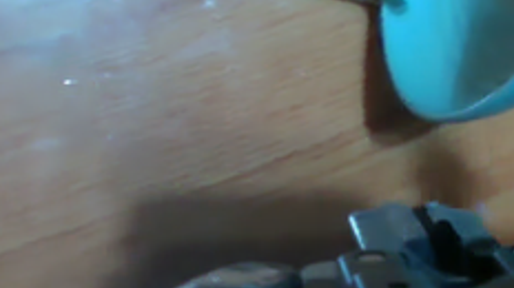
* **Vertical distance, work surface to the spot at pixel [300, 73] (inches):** 0.0
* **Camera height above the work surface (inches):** 16.6
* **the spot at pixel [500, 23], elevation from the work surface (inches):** 2.9
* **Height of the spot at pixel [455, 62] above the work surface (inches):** 2.4
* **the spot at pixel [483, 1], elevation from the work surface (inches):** 2.4
